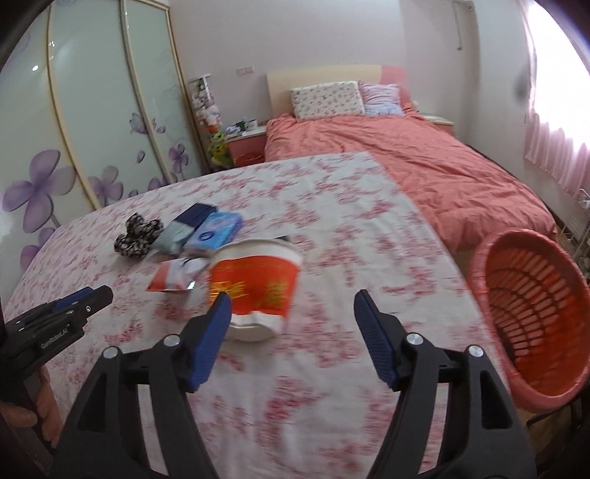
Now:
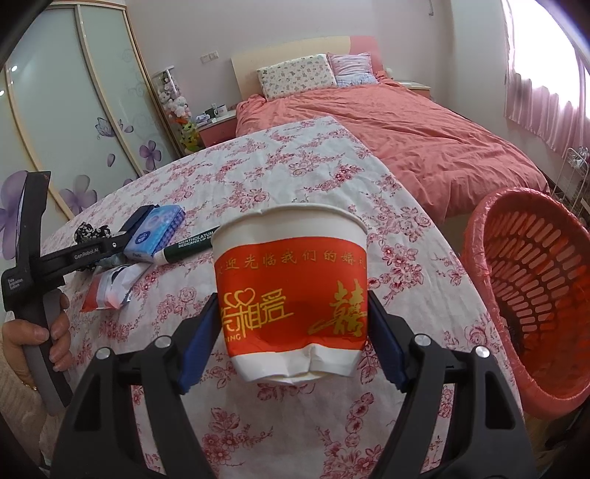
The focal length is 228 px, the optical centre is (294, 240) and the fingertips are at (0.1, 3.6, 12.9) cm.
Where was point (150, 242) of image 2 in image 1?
[215, 241]
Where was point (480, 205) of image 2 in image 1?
[485, 241]
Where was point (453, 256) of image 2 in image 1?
[459, 277]
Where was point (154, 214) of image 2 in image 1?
[216, 218]
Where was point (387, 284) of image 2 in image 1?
[411, 291]
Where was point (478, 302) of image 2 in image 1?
[475, 309]
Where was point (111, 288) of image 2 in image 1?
[182, 274]
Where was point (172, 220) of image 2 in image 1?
[234, 225]
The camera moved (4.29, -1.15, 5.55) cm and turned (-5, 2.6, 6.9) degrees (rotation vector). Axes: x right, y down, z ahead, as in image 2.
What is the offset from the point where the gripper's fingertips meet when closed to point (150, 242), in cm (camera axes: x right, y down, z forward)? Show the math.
Same point in image 1: (215, 241)
Lens distortion: too large to triangulate
Depth by eye ≈ 20.2 cm
Right of the camera ≈ -14.9 cm
Down from the camera ≈ 0.2 cm
From the fingertips = (right, down, depth) - fingertips = (-14.9, 0.2, 20.2) - (0.1, 3.6, 12.9) = (-15.0, -3.4, 7.3) cm
Between the fingers? no
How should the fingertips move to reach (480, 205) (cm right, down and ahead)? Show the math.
Same point in image 1: (485, 241)
Lens distortion: too large to triangulate
Depth by eye ≈ 18.0 cm
Right of the camera ≈ 20.0 cm
Down from the camera ≈ -3.8 cm
From the fingertips = (right, down, depth) - fingertips = (20.0, -3.8, 18.0) - (0.1, 3.6, 12.9) = (19.9, -7.4, 5.1) cm
Between the fingers? no
